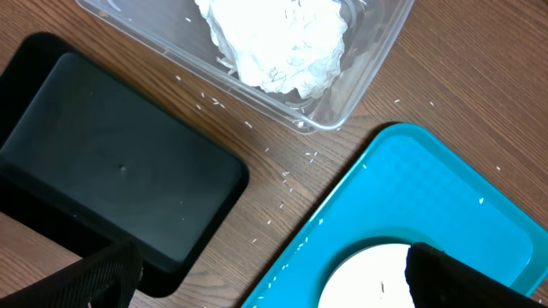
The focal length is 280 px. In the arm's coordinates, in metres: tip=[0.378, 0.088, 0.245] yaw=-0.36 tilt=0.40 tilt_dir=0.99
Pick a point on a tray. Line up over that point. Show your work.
Tray: at (412, 197)
Where the gripper would land: (255, 168)
Error right in the image ≈ 0.203 m
Error up in the image ≈ -0.037 m
Image right, in the arm's axes = (cos(yaw), sin(yaw)) = (cos(-0.36), sin(-0.36)) = (0.936, -0.352)
Image up, in the arm's axes = (-sin(yaw), cos(yaw)) = (0.352, 0.936)
Move = error right · image right + error up · image up = 0.203 · (0.936, -0.352) + (-0.037) · (0.352, 0.936) = (0.177, -0.106) m
Target = tip + move = (0.378, 0.088) + (0.177, -0.106) = (0.555, -0.018) m
Distance to move = √(0.177² + (-0.106)²) = 0.206 m
Already lined up (within 0.02 m)? 0.206 ≥ 0.02, so no
